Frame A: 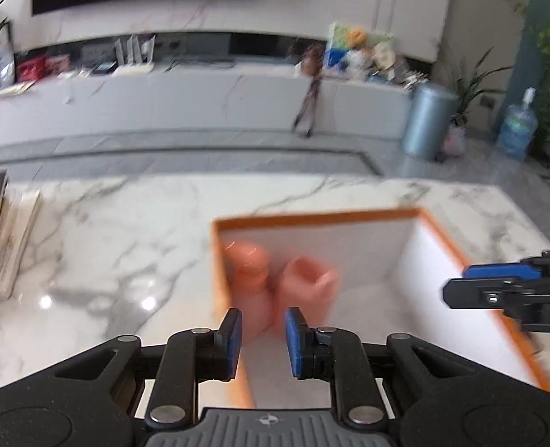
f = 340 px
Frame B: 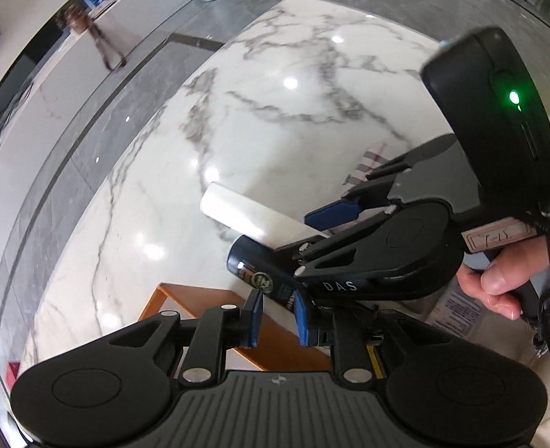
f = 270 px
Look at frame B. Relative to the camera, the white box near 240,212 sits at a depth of 0.2 m.
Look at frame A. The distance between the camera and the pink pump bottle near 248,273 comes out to 0.3 m.
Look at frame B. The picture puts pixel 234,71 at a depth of 0.3 m.
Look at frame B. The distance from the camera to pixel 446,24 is 0.8 m.
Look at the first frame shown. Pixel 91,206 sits 0.5 m from the camera.
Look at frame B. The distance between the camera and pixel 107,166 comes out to 0.9 m.
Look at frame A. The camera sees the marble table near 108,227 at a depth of 0.4 m.
